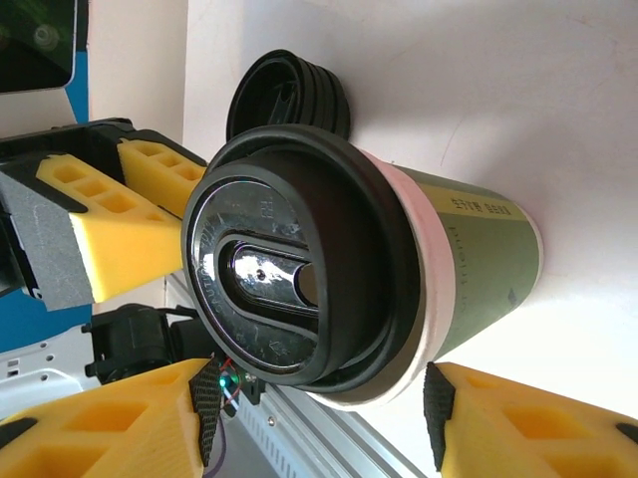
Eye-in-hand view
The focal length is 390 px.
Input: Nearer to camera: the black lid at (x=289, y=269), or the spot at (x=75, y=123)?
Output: the black lid at (x=289, y=269)
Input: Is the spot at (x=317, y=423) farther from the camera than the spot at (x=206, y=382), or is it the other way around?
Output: the spot at (x=317, y=423)
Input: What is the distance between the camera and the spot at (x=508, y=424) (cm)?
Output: 6 centimeters
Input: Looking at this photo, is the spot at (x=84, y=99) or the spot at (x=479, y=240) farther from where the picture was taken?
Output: the spot at (x=84, y=99)
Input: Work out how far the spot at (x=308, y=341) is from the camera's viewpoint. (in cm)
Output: 10 centimeters
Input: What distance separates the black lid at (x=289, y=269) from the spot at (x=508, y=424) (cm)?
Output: 6 centimeters
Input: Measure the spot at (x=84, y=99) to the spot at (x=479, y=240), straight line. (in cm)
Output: 67 centimeters
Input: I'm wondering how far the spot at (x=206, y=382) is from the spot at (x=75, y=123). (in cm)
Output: 16 centimeters
